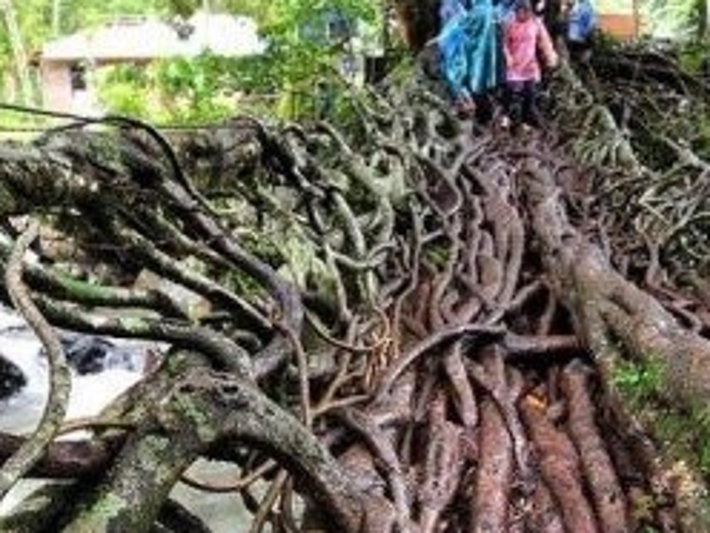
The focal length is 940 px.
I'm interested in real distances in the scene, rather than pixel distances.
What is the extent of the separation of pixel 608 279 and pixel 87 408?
446cm

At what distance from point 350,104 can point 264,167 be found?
2.74 metres

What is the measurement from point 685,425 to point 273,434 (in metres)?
0.78

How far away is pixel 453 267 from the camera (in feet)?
10.1

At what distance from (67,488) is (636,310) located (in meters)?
1.46

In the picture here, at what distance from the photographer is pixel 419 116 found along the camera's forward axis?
580 centimetres

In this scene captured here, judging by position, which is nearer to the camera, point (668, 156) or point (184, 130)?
point (184, 130)

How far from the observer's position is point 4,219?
5.58 feet

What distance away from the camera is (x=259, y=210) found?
3.03 m

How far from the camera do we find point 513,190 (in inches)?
174

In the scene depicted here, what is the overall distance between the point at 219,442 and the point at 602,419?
1042 millimetres

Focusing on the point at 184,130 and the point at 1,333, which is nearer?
the point at 184,130

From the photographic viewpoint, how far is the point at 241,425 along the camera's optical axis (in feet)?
4.41

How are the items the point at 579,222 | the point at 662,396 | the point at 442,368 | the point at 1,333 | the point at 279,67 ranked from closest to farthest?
1. the point at 662,396
2. the point at 442,368
3. the point at 579,222
4. the point at 1,333
5. the point at 279,67

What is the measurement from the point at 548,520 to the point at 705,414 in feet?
1.11

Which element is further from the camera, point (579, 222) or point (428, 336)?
point (579, 222)

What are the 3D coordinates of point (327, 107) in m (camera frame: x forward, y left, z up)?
(6.46, 0.18, 1.08)

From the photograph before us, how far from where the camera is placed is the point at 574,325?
261 cm

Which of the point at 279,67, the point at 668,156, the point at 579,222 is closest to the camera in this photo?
the point at 579,222

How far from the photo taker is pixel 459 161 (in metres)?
4.72

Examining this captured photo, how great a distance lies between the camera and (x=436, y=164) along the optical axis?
4.46 m

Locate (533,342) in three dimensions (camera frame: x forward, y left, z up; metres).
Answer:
(2.56, -0.50, -0.21)

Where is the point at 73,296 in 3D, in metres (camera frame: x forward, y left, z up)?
(1.73, 0.51, -0.06)
